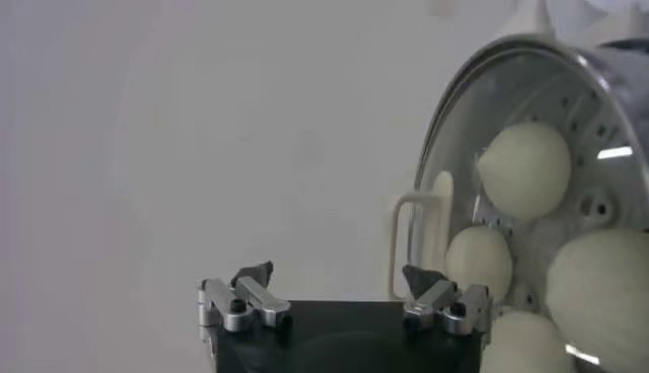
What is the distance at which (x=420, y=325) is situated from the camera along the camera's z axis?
150 mm

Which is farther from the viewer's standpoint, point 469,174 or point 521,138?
point 469,174

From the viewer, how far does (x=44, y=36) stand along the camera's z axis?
0.53 metres

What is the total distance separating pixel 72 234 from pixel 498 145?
0.64 metres

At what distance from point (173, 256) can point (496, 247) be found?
1.587 ft

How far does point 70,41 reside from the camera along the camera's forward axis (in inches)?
20.92

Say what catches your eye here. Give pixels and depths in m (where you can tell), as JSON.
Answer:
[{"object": "baozi", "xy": [523, 168], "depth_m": 0.258}, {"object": "cover handle", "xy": [418, 246]}]

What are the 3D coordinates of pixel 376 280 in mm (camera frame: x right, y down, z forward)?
(85, 154, 558)

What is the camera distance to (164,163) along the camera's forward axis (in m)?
0.55

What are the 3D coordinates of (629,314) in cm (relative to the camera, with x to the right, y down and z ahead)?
(14.8, 6.2, 16.2)

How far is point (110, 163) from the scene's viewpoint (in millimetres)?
551

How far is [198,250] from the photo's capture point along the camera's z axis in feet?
1.82

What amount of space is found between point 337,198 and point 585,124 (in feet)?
1.20

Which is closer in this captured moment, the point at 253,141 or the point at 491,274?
the point at 491,274

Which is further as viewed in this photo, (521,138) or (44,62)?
(44,62)

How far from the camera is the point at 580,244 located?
19.7 centimetres

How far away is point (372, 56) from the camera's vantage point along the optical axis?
0.56 m

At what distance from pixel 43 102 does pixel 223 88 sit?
29.4cm
